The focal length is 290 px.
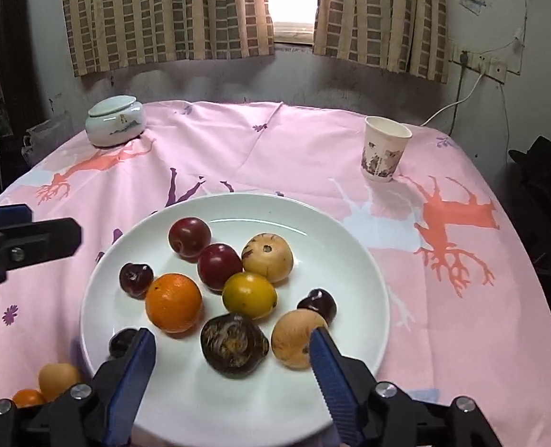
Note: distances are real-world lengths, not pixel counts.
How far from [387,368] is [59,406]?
22.0cm

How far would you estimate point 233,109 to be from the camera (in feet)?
2.05

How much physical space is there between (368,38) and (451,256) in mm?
781

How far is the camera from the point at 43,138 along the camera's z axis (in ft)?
2.78

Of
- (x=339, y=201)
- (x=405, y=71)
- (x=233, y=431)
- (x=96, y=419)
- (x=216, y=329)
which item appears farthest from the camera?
(x=405, y=71)

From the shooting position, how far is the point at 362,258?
10.09 inches

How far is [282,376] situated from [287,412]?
2.9 cm

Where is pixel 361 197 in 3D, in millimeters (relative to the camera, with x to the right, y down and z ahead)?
(116, -36, 379)

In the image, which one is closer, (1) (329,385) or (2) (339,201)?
(1) (329,385)

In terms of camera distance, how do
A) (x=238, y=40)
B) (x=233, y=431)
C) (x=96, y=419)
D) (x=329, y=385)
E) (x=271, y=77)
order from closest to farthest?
1. (x=96, y=419)
2. (x=329, y=385)
3. (x=233, y=431)
4. (x=238, y=40)
5. (x=271, y=77)

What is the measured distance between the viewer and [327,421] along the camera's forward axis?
5.64 inches

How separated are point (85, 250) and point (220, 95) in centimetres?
99.9

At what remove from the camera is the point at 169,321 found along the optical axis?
194 millimetres

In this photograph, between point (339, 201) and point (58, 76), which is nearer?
point (339, 201)

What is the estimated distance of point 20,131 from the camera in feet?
3.59

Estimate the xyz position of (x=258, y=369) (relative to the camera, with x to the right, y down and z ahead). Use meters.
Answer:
(-0.011, 0.107, 0.196)

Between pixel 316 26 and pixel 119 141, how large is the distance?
715 millimetres

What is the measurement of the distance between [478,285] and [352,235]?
16.1 centimetres

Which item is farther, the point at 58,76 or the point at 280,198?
the point at 58,76

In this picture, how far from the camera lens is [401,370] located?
0.644 feet

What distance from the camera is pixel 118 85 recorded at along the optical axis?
3.658 feet

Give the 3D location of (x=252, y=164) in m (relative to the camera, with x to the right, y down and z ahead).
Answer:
(-0.034, -0.092, 0.446)

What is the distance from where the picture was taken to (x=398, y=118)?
1023 mm
